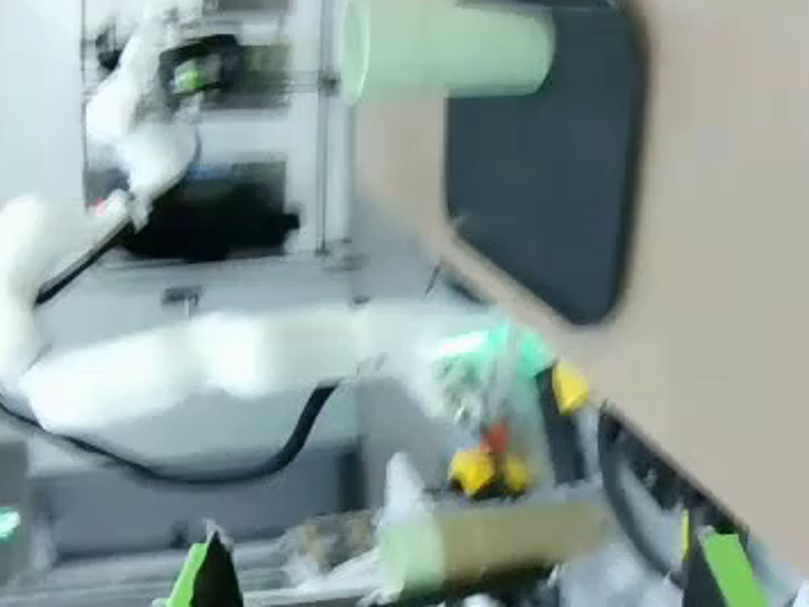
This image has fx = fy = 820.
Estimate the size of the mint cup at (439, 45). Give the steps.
Physical size ≈ 17.3 cm
Edge pixels: (339, 45), (553, 45)
Size in pixels = 553 - 339 = 214 px
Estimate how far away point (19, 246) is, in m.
1.070
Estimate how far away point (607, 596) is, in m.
0.932
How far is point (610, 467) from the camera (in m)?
0.885
